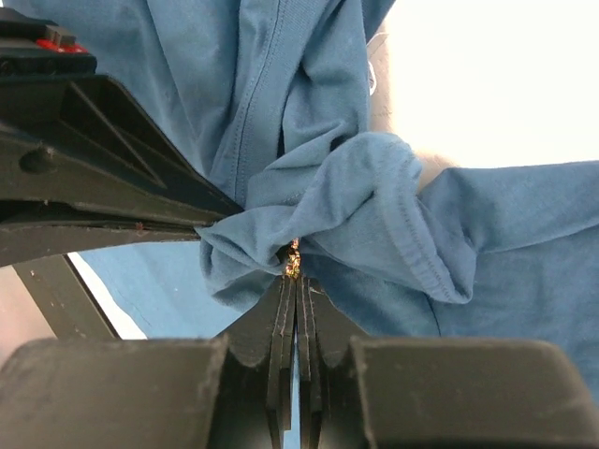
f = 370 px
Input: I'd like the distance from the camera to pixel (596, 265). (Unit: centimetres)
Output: 14.4cm
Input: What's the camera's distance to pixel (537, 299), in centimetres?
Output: 15.9cm
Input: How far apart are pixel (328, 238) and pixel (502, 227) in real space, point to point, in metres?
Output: 0.072m
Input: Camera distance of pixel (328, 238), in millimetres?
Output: 150mm
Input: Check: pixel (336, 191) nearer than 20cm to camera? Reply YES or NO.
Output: YES
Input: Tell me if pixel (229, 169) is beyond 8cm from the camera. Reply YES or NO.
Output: YES
